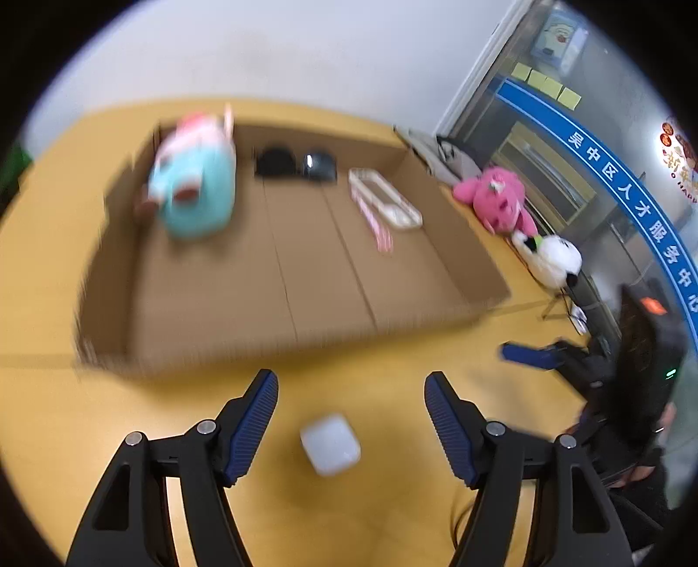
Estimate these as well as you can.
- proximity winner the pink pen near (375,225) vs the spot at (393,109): pink pen near (375,225)
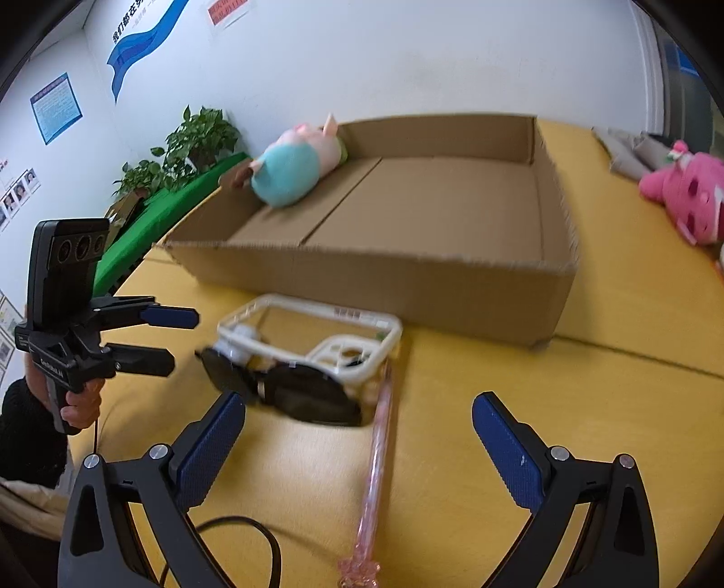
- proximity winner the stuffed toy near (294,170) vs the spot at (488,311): spot at (488,311)
